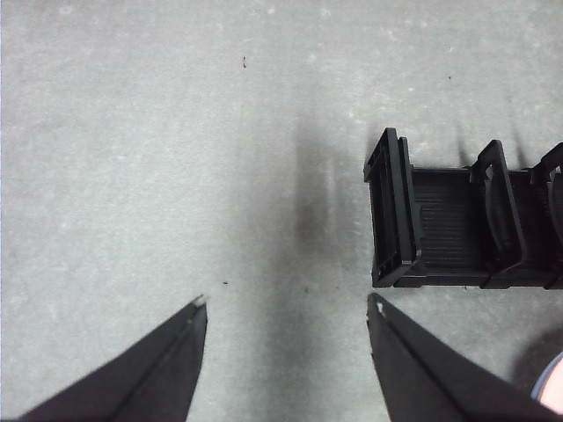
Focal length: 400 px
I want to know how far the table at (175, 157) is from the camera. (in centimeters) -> Maybe 40.6cm.
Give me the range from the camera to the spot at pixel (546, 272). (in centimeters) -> 35.4cm.
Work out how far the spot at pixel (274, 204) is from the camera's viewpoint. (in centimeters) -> Estimated at 39.1cm.
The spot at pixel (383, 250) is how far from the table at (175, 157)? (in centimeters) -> I get 22.4cm.
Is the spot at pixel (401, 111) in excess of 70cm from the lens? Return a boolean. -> false
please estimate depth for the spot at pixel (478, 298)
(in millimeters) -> I'd say 365mm.
